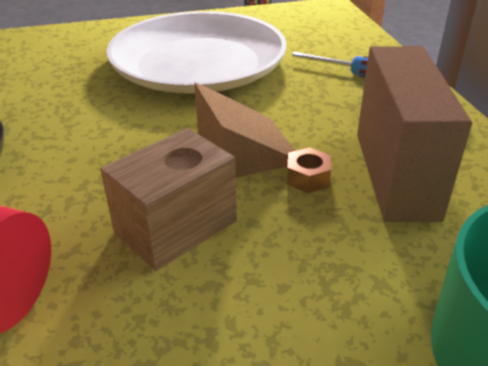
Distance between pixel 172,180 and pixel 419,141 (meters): 0.15
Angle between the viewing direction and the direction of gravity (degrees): 52
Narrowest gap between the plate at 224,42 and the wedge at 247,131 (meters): 0.04
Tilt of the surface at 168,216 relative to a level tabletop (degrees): 90
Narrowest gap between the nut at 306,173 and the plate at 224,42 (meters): 0.12
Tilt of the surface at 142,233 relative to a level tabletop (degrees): 90
